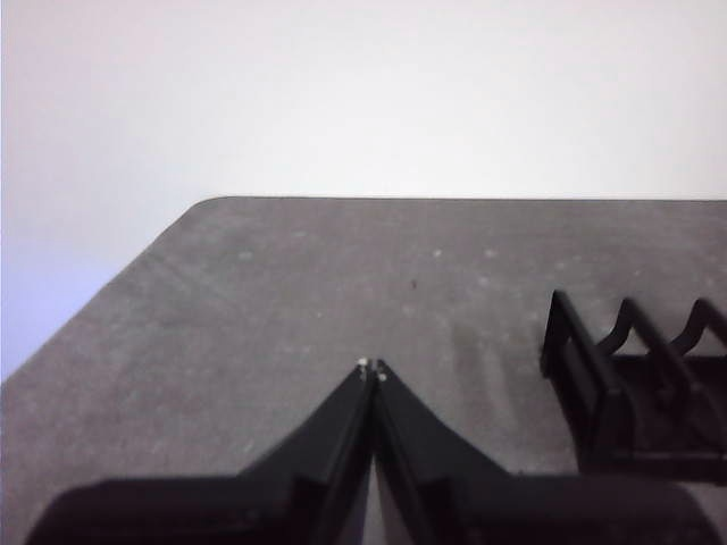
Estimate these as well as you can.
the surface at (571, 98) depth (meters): 0.74
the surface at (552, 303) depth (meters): 0.41
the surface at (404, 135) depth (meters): 0.77
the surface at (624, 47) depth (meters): 0.70
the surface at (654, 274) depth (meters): 0.59
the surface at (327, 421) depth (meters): 0.10
